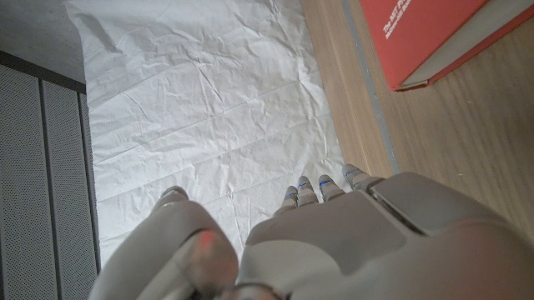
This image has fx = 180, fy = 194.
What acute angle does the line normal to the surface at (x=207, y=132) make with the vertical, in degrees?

89

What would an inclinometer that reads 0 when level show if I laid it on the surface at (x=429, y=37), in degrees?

3

